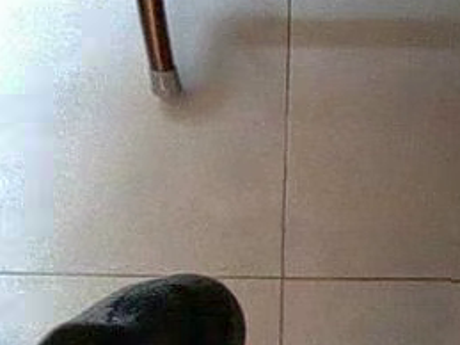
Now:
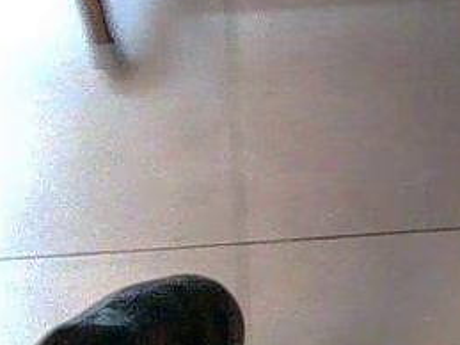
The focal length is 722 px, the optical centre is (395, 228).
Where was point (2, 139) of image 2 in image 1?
[55, 155]
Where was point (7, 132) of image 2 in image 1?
[61, 148]
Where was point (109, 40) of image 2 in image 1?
[170, 65]
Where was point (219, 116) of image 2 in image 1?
[268, 149]
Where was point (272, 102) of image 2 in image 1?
[322, 139]
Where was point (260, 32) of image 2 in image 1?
[315, 68]
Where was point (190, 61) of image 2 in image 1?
[245, 92]
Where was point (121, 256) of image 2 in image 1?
hidden
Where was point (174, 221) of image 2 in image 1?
[217, 250]
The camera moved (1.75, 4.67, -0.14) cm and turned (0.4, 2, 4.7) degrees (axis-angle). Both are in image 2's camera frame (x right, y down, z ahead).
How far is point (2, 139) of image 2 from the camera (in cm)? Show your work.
In image 1: (55, 155)
Lens distortion: small
Without the rotation = (55, 155) rotated by (-0.4, -2, -4.7) degrees = (19, 188)
Disparity in y = 188 - 139 = 49 px
Pixels from centre = 188 - 228 = -40 px
Depth = (focal length * move down - pixels from centre * move ahead) / disparity = (722 * 4.67 - (-40) * (-0.14)) / 49 = (3371.74 - 5.6) / 49 = 3366.14 / 49 = 68.7 cm
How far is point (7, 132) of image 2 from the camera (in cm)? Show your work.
In image 1: (61, 148)
Lens distortion: small
Without the rotation = (61, 148) rotated by (-0.4, -2, -4.7) degrees = (25, 181)
Disparity in y = 181 - 132 = 49 px
Pixels from centre = 181 - 228 = -47 px
Depth = (focal length * move down - pixels from centre * move ahead) / disparity = (722 * 4.67 - (-47) * (-0.14)) / 49 = (3371.74 - 6.58) / 49 = 3365.16 / 49 = 68.7 cm
